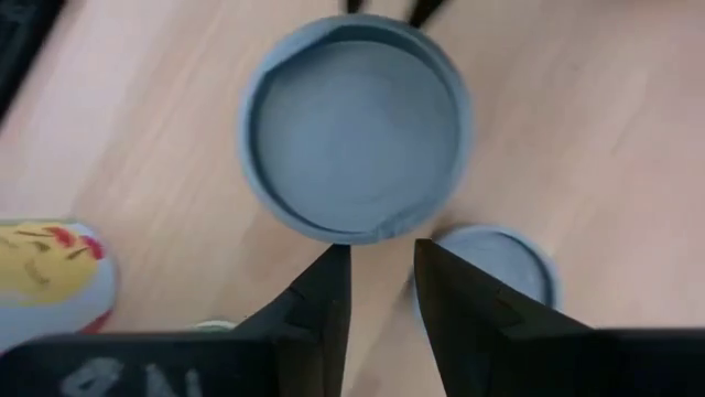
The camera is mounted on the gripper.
jaw tips to the small can at x=57, y=266 forward along the gripper's pointing direction: 2.4 cm
the small can at x=57, y=266 above/below tool axis (wrist cam): down: 1.7 cm
the small can at x=57, y=266 offset left or right of the gripper: left: 12.5 cm
